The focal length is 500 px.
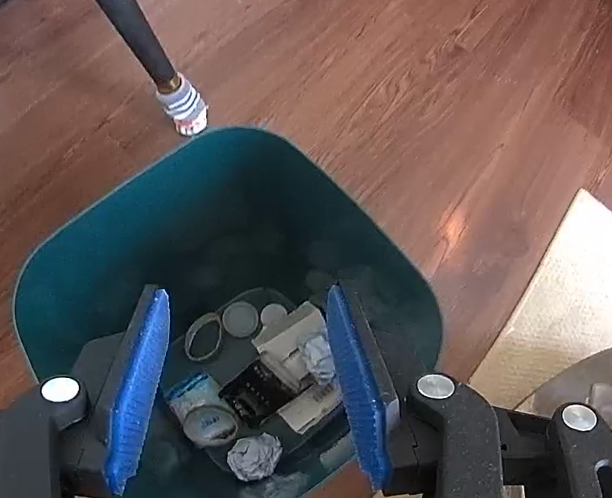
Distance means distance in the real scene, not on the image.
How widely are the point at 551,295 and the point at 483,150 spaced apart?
22.4cm

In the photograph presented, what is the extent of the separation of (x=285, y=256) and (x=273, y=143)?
0.174 metres

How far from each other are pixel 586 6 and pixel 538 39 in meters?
0.198

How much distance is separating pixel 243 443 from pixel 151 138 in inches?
16.89

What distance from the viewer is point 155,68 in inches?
21.50

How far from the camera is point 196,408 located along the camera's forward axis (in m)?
0.500

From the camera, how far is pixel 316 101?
68.8 centimetres

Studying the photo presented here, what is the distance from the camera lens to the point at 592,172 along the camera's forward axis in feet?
2.120

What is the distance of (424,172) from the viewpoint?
645 mm

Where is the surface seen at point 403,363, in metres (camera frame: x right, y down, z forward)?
(0.019, 0.023, 0.095)

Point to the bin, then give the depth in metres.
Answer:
(248, 186), 0.387 metres

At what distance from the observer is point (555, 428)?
7.4cm

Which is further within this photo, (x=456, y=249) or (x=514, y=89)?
(x=514, y=89)

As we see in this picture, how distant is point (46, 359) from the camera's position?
289mm

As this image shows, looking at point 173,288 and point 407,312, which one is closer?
point 407,312

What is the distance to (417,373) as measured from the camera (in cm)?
9.2

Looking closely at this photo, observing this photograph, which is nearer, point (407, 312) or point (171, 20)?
point (407, 312)

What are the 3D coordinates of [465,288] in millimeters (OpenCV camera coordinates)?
(195, 52, 583)
